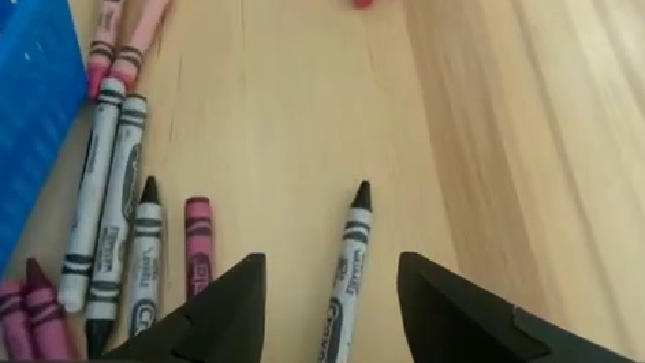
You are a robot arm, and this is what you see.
[INFO] farthest of pixel <8, 172> and pixel <306, 187>: pixel <306, 187>
[INFO] farthest of pixel <161, 92> and the single grey crayon at pixel <342, 279>: pixel <161, 92>
[INFO] farthest of pixel <541, 251> and pixel <470, 295>: pixel <541, 251>
[INFO] farthest of pixel <18, 60> and pixel <118, 258>: pixel <118, 258>
[INFO] direct distance pixel <18, 60>–the single grey crayon at pixel <342, 279> (mm): 109
